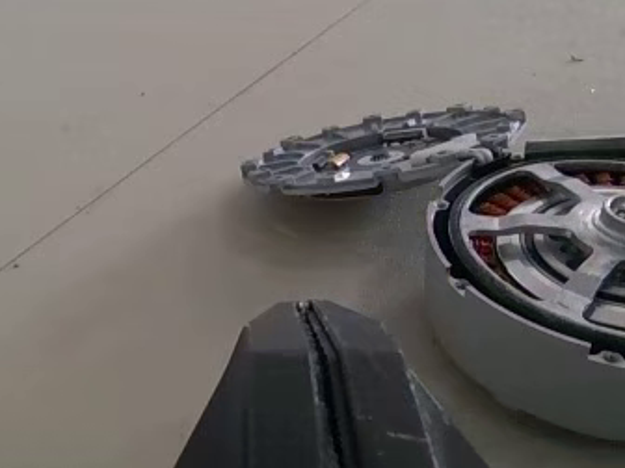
Prompt: So how far away from us is the point at [350, 292] in this picture (centimeters)? Format: JSON
Response: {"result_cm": 20.8}

Prompt: Looking at this photo, is the point at [13, 169] farther from the camera than the point at [555, 190]? Format: JSON
Response: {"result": true}

Prompt: I'm trying to figure out if the point at [516, 21] or the point at [47, 372] is closer to the camera. Which? Format: JSON
Response: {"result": "point at [47, 372]"}

Prompt: Tell me if the point at [369, 121] is beyond 10 centimeters from the camera. Format: JSON
Response: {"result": true}

Prompt: Let me know the depth of the point at [475, 114]. [centimeters] Format: JSON
Response: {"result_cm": 24.2}

Prompt: what's the real distance the point at [369, 121] to the point at [475, 114]
[centimeters] Format: JSON
Response: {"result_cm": 3.6}

